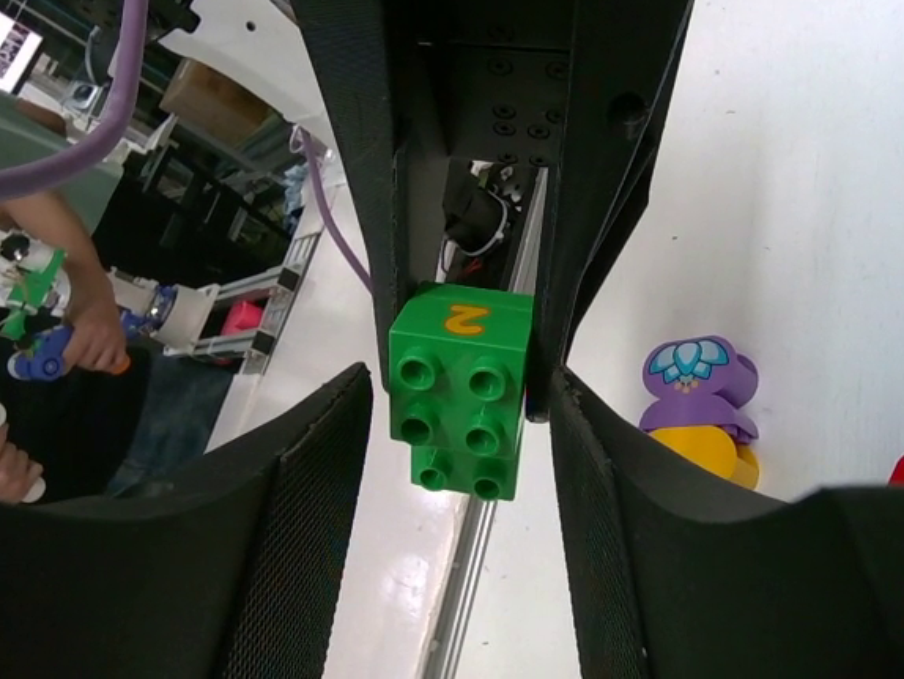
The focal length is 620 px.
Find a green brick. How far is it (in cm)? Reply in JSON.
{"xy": [459, 356], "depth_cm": 14.1}
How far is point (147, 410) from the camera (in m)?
1.011
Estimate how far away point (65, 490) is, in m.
0.865
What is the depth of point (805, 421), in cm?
35.1
